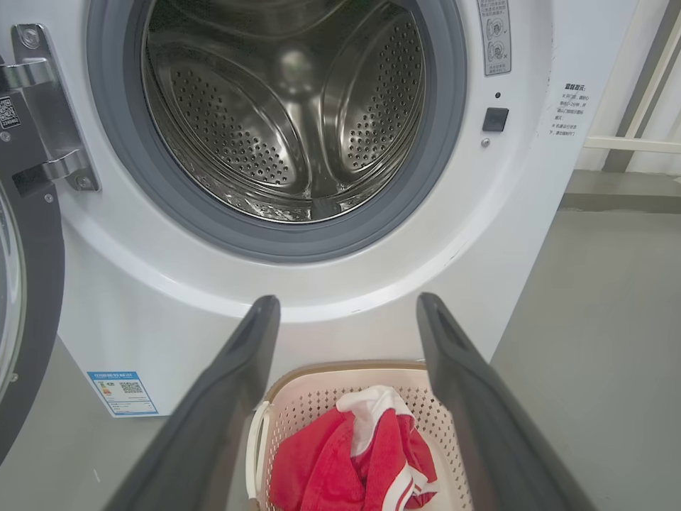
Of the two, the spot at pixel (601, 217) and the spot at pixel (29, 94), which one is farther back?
the spot at pixel (601, 217)
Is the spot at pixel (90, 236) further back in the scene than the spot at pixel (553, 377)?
no
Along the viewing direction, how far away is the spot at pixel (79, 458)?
approx. 0.483 m
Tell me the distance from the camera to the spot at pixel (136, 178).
approx. 0.357 m
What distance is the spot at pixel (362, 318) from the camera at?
approx. 0.478 m
